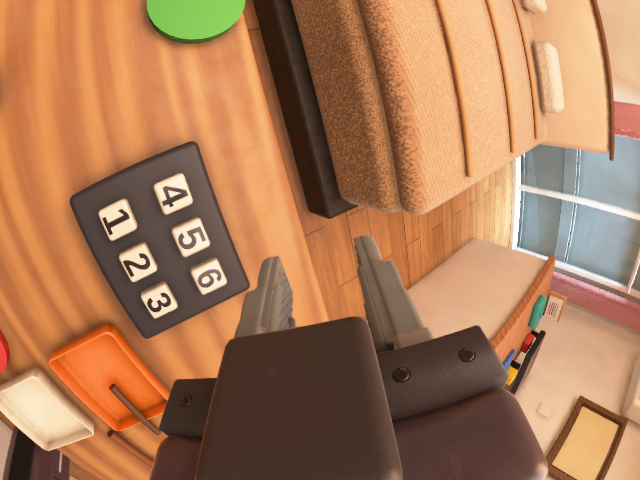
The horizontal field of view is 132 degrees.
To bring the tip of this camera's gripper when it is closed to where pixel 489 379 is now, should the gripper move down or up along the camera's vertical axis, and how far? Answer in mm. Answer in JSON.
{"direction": "down", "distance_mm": 18}

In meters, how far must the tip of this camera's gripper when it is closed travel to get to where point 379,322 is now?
0.07

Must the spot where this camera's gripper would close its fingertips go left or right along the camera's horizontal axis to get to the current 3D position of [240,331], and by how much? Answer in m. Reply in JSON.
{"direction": "left", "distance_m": 0.032}

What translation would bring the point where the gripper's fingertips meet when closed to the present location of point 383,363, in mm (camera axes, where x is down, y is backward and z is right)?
(16, 92, 15)

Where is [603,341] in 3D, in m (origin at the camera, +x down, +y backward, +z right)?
(0.985, -1.560, 2.751)

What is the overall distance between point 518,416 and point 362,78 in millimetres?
811

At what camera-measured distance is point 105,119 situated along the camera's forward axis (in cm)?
22.0

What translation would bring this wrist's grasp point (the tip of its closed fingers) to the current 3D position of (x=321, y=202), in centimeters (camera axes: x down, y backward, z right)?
(-16.3, -93.4, 0.5)

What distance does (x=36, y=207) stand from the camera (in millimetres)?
196

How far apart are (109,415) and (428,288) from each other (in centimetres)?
178.9

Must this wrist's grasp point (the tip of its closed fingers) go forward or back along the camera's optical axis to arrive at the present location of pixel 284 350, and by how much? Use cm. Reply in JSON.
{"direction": "back", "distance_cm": 10.7}

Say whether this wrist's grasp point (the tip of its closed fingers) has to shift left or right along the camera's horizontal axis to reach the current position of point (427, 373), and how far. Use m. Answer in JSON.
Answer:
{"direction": "right", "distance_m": 0.025}

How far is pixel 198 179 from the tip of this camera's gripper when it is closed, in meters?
0.19

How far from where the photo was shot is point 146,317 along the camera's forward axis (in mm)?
270

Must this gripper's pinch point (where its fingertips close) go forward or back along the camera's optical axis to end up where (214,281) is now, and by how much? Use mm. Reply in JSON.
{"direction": "forward", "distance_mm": 137}

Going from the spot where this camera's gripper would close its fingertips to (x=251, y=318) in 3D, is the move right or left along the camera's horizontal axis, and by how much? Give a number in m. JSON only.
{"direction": "left", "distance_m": 0.029}

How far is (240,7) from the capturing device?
0.24m

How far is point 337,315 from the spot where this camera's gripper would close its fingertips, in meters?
1.43

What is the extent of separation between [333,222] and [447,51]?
0.90m

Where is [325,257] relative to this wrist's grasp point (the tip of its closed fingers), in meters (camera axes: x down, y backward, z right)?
(0.071, -1.211, 0.026)
